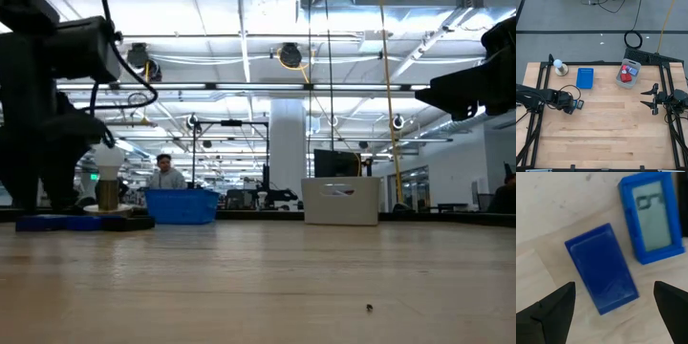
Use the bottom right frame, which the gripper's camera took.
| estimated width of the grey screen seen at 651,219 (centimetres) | 2.2 |
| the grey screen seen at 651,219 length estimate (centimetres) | 5.0 |
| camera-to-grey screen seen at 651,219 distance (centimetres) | 12.1 |
